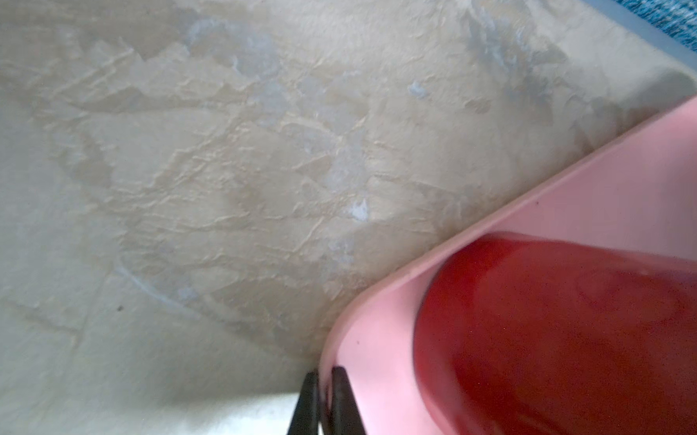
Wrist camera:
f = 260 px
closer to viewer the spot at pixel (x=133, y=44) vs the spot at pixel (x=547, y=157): the spot at pixel (x=133, y=44)
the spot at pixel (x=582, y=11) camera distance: 14 centimeters
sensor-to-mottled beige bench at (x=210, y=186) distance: 9 centimeters
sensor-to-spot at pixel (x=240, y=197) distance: 9 centimeters
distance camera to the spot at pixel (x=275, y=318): 10 centimeters
